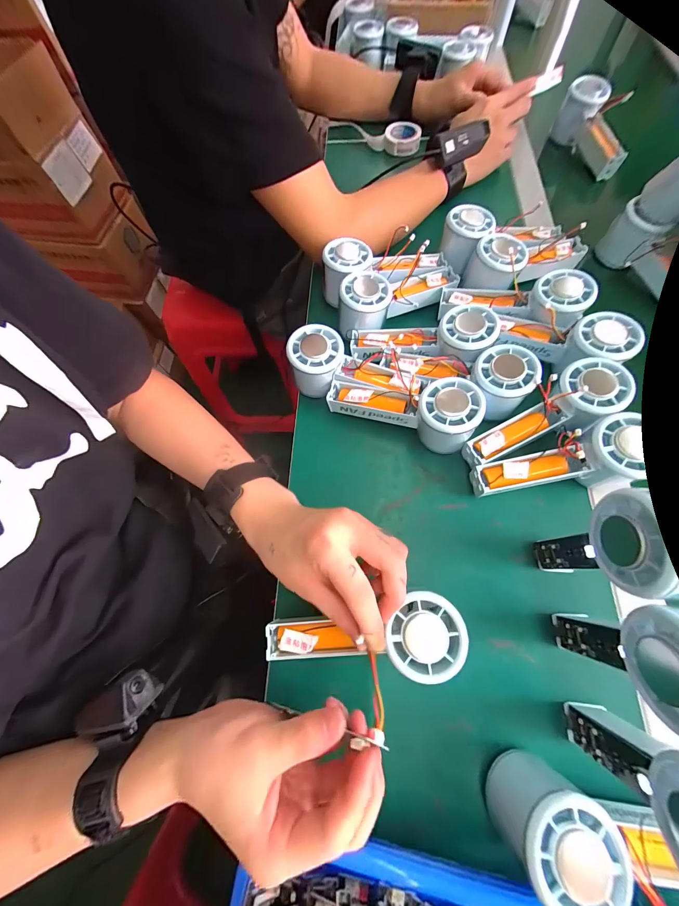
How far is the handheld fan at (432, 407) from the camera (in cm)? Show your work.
Edge pixels: (329, 409), (485, 409)
Physical size: about 16.1 cm
Size in the image = 485 - 329 = 156 px
Focal length: about 310 px
Distance = focal length * physical size / size in the image = 310 * 16.1 / 156 = 32.0 cm
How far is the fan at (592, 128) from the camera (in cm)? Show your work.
Edge pixels: (597, 74), (597, 182)
Physical size: about 16.0 cm
Size in the image = 182 - 74 = 108 px
Distance = focal length * physical size / size in the image = 310 * 16.0 / 108 = 45.9 cm
